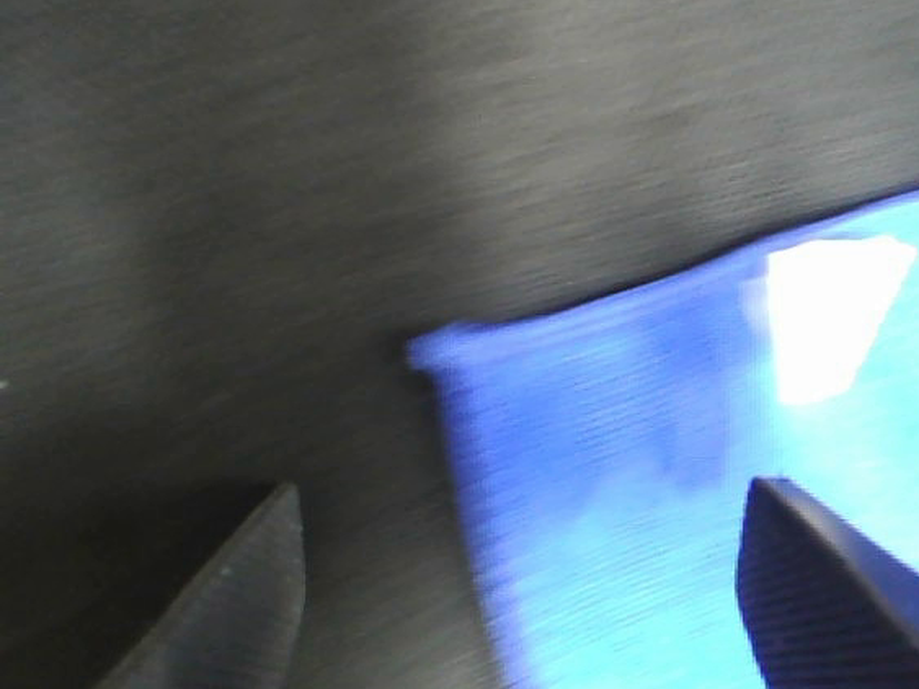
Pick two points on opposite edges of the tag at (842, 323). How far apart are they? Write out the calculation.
Physical size ~ 2.8 cm
Endpoints: (837, 238), (847, 388)
Apparent size = sqrt((847 - 837)**2 + (388 - 238)**2) = 150 px
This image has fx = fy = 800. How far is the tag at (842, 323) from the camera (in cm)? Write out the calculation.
Depth = focal length * physical size / apparent size = 800 * 2.8 / 150 = 14.9 cm
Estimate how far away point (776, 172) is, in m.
0.141
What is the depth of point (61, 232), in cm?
10.6
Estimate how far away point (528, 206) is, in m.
0.127
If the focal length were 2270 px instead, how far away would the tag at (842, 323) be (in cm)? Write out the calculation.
Depth = focal length * physical size / apparent size = 2270 * 2.8 / 150 = 42.4 cm
